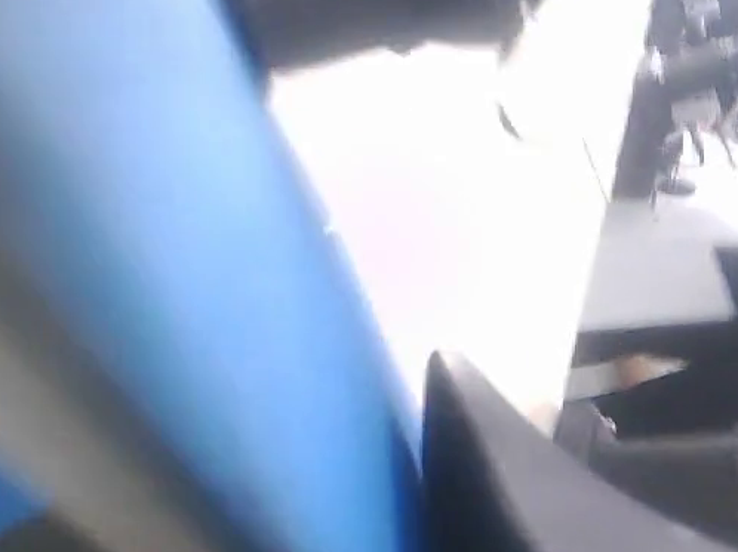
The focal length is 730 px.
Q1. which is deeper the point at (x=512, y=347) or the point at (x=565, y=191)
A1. point at (x=565, y=191)

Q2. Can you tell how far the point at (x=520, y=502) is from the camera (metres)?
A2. 0.073

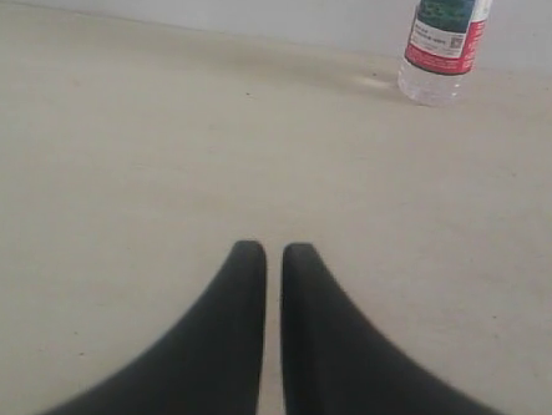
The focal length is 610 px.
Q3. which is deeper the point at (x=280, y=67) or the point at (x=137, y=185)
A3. point at (x=280, y=67)

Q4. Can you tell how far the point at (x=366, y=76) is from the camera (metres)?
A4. 0.622

